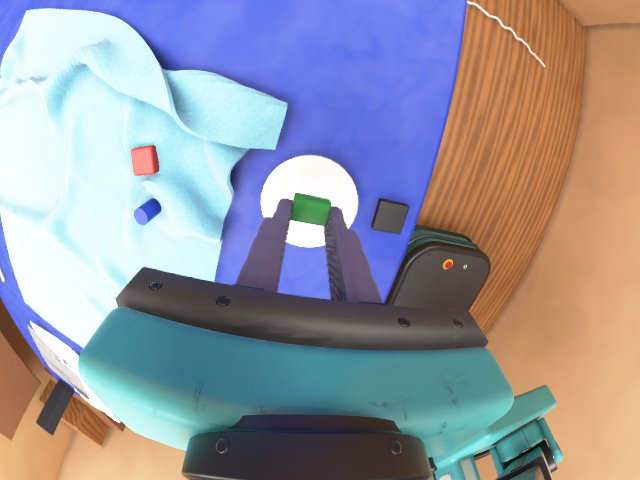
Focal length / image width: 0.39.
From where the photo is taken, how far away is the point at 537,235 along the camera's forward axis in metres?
1.187

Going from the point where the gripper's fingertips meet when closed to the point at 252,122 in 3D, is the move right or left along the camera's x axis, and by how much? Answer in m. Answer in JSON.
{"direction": "left", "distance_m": 0.051}

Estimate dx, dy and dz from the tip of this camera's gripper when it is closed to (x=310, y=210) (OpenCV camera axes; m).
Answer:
(0.002, -0.002, -0.018)

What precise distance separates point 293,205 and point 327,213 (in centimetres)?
2.7

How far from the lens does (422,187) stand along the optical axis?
0.253m

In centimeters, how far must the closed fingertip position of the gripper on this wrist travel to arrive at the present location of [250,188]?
8.3

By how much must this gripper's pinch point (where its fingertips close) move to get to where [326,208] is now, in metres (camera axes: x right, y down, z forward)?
(0.015, -0.004, -0.018)

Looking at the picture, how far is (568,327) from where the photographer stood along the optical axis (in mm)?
863

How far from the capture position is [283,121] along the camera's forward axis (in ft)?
0.718

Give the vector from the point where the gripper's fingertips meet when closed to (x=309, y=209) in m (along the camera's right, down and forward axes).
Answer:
(0.002, -0.003, -0.018)

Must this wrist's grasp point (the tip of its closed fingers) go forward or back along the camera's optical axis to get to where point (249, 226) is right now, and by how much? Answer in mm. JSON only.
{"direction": "forward", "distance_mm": 61}

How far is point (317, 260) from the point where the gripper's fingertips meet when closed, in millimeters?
96

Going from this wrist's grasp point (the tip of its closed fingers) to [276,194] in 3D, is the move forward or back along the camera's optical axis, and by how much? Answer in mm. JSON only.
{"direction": "forward", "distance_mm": 38}

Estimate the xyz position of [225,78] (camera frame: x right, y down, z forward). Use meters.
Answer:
(-0.087, -0.150, 0.184)

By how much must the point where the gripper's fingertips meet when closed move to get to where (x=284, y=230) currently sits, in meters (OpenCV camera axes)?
(-0.011, 0.015, -0.061)

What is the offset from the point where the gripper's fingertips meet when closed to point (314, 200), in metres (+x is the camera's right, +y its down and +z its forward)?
(0.005, -0.010, -0.020)

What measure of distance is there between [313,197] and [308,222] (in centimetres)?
2.0

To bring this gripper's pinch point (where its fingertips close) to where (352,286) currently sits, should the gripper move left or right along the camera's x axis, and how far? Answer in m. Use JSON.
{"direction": "right", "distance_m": 0.024}

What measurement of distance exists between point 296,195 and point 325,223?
3.2 cm

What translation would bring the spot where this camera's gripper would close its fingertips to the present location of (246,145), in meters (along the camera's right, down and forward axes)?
(-0.059, -0.067, 0.004)
